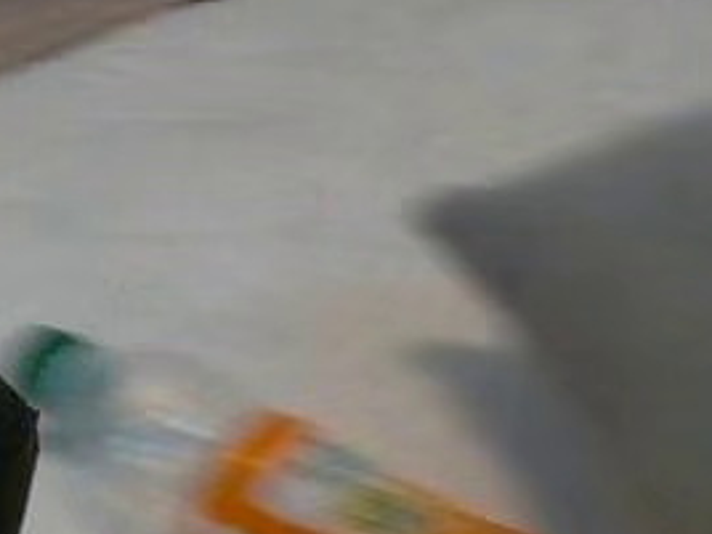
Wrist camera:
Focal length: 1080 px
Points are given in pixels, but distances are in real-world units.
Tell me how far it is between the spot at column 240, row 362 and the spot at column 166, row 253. 85 mm
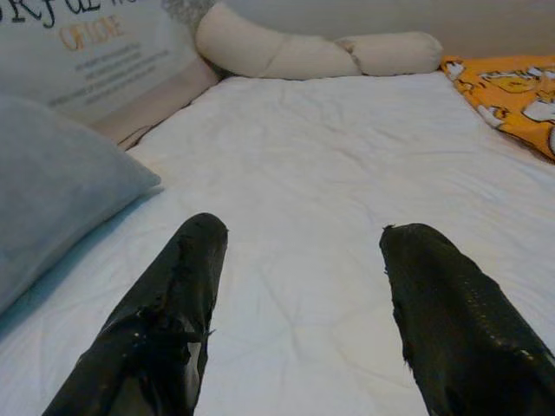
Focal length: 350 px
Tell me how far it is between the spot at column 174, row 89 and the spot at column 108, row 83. 216 mm
